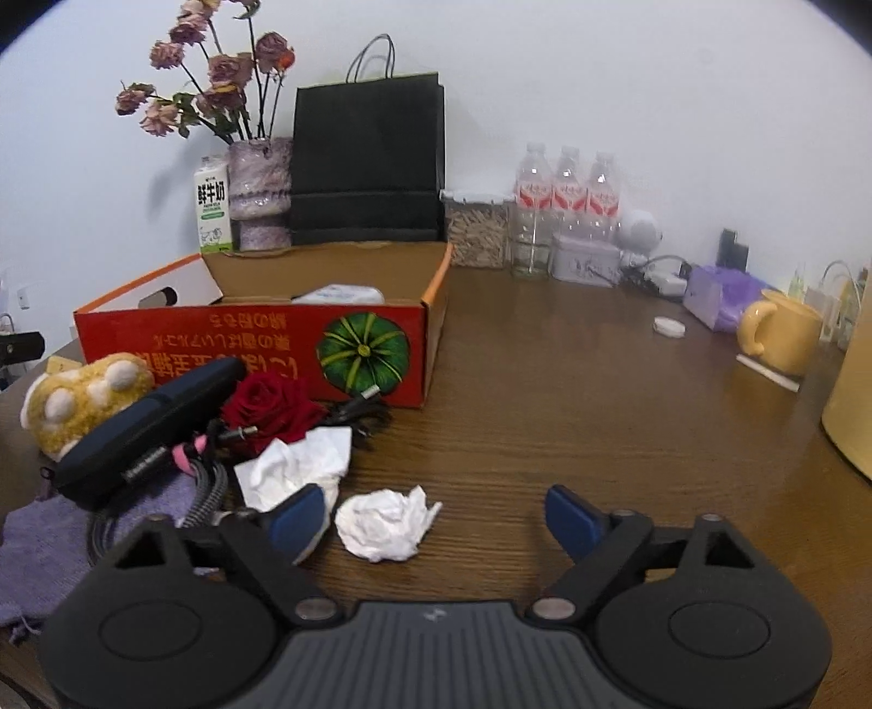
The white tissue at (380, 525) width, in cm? Approximately 4.1 centimeters.
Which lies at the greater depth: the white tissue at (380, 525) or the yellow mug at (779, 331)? The yellow mug.
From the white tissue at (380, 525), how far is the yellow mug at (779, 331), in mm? Approximately 469 millimeters.
